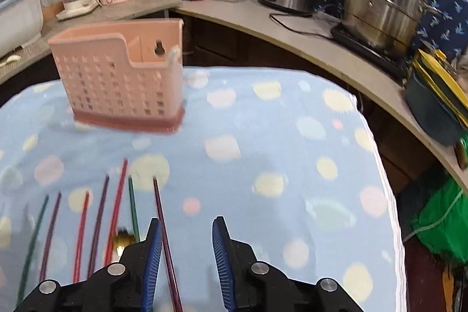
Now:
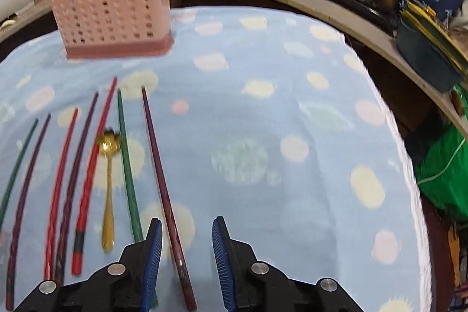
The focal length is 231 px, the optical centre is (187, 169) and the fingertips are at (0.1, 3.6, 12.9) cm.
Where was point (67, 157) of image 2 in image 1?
[82, 248]
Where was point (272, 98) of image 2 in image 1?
[281, 197]
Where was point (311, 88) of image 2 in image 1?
[320, 179]
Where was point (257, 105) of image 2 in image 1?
[266, 204]
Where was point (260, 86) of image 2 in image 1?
[271, 181]
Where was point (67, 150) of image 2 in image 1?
[82, 241]
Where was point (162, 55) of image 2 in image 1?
[173, 133]
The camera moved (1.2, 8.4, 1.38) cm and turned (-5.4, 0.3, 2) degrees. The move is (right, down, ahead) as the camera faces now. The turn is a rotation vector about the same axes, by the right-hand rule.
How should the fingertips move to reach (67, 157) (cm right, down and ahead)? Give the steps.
Match in image 1: (82, 248)
Lens distortion: too large to triangulate
Depth by eye ≈ 22.4 cm
Right of the camera ≈ -12.9 cm
Down from the camera ≈ -1.3 cm
From the fingertips = (right, down, depth) - fingertips = (-12.9, -1.3, 22.4) - (0.1, 3.6, 12.9) = (-13.0, -4.9, 9.5) cm
Between the fingers? no
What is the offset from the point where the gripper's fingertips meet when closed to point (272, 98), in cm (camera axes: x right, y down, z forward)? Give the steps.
Match in image 1: (281, 197)
Lens distortion: too large to triangulate
Depth by eye ≈ 24.2 cm
Right of the camera ≈ 9.8 cm
Down from the camera ≈ -8.0 cm
From the fingertips = (right, down, depth) - fingertips = (9.8, -8.0, 24.2) - (0.1, 3.6, 12.9) = (9.7, -11.6, 11.3) cm
Between the fingers? no
